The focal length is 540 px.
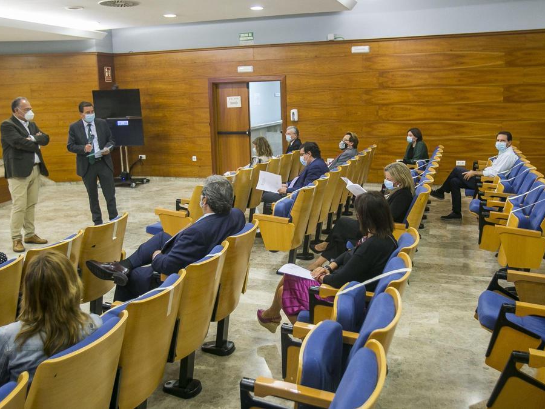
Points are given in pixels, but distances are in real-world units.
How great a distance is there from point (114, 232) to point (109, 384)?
1957 mm

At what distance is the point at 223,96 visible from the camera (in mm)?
10930

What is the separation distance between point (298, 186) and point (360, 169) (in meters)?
1.69

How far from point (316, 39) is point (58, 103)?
210 inches

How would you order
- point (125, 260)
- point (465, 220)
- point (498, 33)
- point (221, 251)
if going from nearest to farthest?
point (221, 251) < point (125, 260) < point (465, 220) < point (498, 33)

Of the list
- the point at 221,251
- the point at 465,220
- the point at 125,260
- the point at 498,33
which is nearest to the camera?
the point at 221,251

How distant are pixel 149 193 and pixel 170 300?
300 inches

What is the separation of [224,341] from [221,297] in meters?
0.45

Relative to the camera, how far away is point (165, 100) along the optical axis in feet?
36.4

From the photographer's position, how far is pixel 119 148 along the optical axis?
11118mm

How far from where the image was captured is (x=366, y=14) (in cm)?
978

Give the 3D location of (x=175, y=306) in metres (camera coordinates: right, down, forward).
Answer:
(-0.47, 0.49, 2.59)

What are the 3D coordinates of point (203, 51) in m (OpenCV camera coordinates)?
(-1.38, -3.03, 10.70)

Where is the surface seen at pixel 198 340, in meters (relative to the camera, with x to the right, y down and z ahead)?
(-0.41, 0.75, 2.98)

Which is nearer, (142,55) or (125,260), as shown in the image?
(125,260)

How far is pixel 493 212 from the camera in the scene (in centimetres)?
506

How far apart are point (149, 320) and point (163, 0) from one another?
625 cm

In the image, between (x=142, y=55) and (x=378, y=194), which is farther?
(x=142, y=55)

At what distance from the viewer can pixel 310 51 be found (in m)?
10.1

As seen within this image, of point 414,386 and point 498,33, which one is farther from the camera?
point 498,33

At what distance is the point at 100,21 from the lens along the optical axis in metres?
9.51

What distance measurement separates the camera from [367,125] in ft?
33.3

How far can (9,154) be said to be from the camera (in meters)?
6.07
